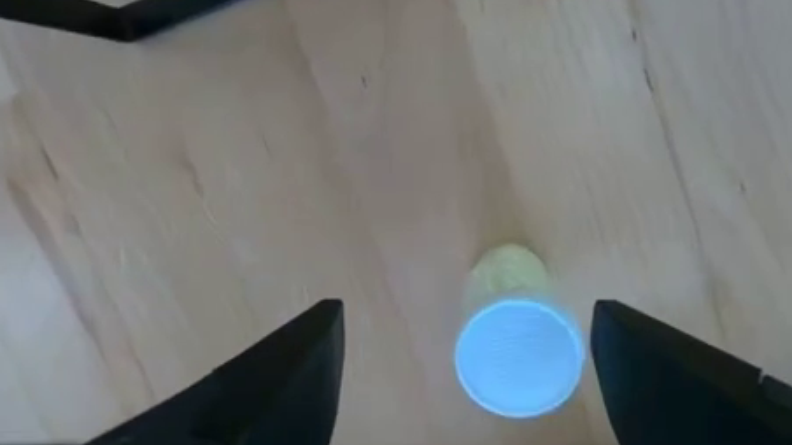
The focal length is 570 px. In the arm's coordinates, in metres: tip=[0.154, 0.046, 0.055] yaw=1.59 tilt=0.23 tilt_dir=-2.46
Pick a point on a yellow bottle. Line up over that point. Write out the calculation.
Yellow bottle: at (516, 349)
Spot straight below the gripper: (483, 306)
Error right in the picture: about 0.007 m
Error up in the picture: about -0.009 m
Picture right, in the arm's axes = (cos(yaw), sin(yaw)) = (cos(1.59), sin(1.59)) = (-0.019, 1.000)
Picture up, in the arm's axes = (-sin(yaw), cos(yaw)) = (-1.000, -0.019)
Move = error right * picture right + error up * picture up = 0.007 * (-0.019, 1.000) + (-0.009) * (-1.000, -0.019) = (0.009, 0.007) m
Target = tip + move = (0.154, 0.046) + (0.009, 0.007) = (0.163, 0.053) m
Distance to move = sqrt(0.009^2 + 0.007^2) = 0.011 m
Lined up before moving (within 0.02 m)? 0.011 < 0.02, so yes
